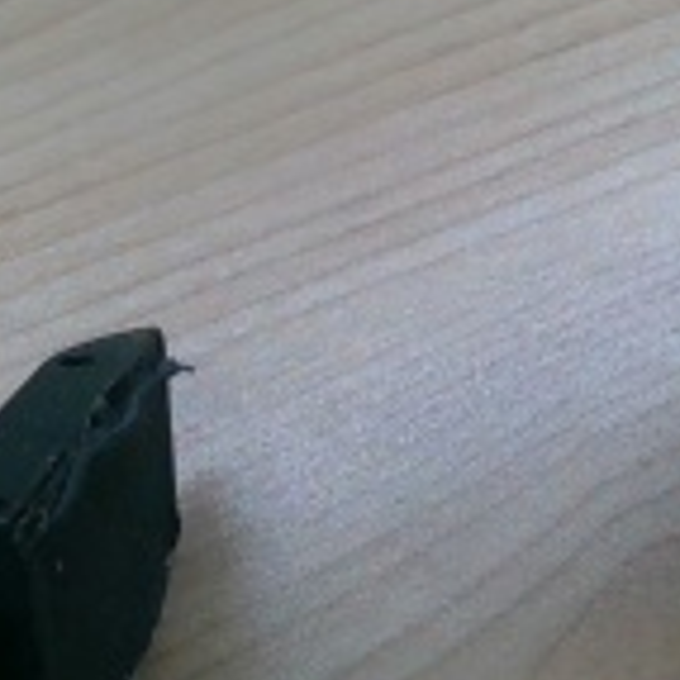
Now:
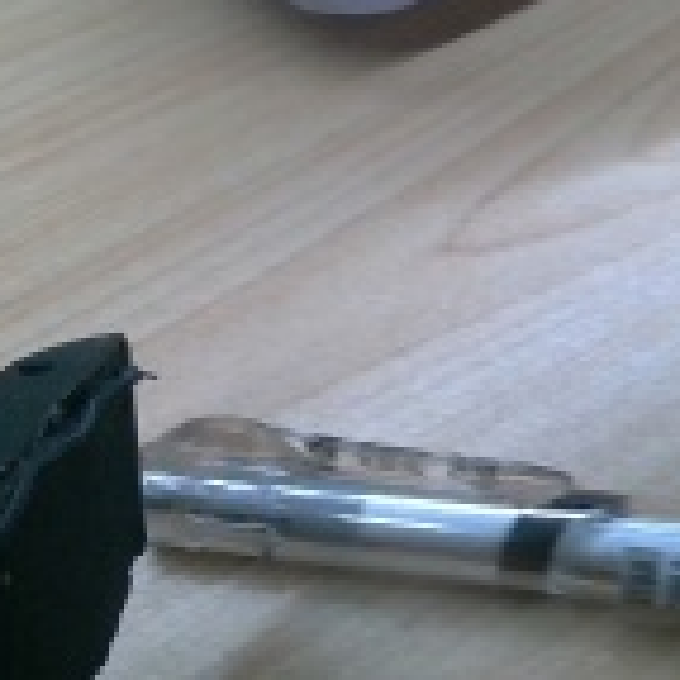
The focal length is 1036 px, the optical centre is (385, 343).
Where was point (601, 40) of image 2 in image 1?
out of view
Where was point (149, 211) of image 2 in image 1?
out of view
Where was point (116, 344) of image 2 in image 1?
on the gripper
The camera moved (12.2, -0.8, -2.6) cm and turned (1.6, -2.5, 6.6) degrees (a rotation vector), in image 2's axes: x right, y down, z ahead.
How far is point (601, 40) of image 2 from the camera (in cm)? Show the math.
In image 1: out of view, so can't triangulate
Estimated depth ≈ 16.3 cm
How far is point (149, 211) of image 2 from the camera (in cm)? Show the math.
In image 1: out of view, so can't triangulate
Estimated depth ≈ 15.3 cm
